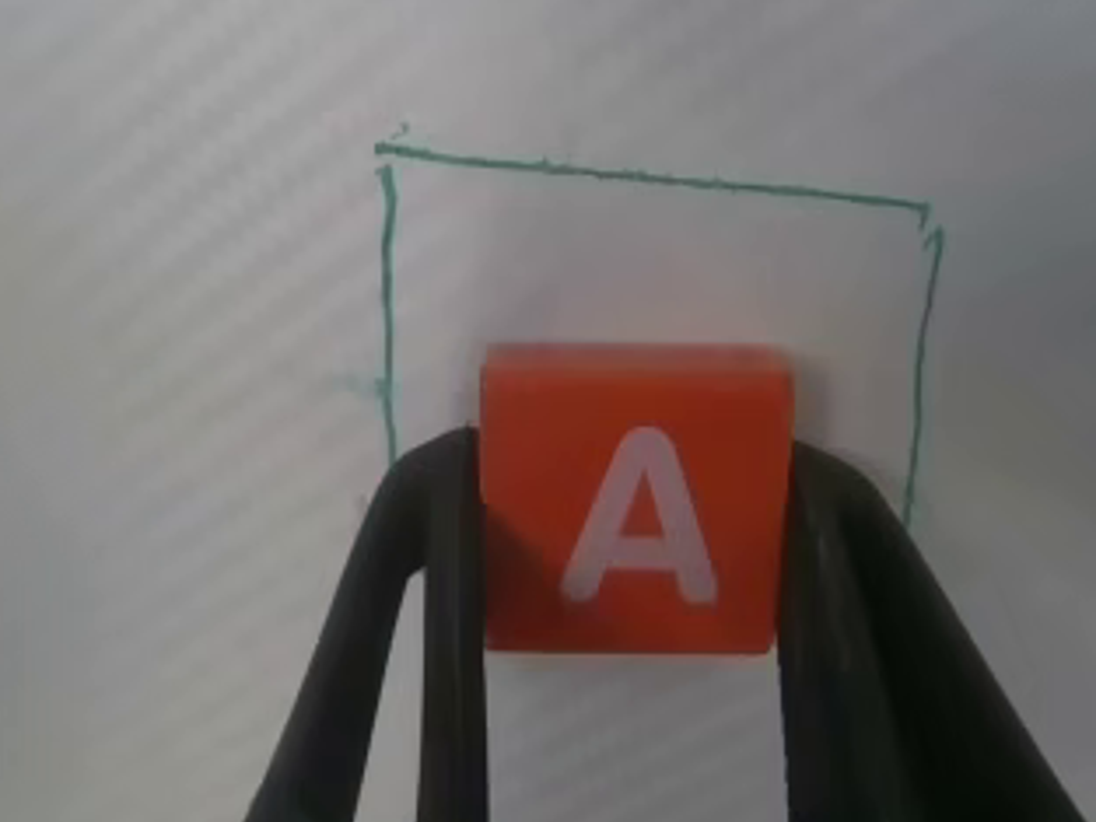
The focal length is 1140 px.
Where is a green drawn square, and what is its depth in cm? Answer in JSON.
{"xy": [656, 180], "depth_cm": 11.4}
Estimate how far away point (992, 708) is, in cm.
8.7
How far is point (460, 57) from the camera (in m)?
0.112
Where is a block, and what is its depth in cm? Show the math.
Location: (635, 501)
Edges: (484, 500), (786, 500)
Apparent size = 786 - 484 = 302 px
Real size ≈ 3.0 cm
Depth = focal length · real size / apparent size = 1140 · 3.0 / 302 = 11.3 cm
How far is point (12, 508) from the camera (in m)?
0.135
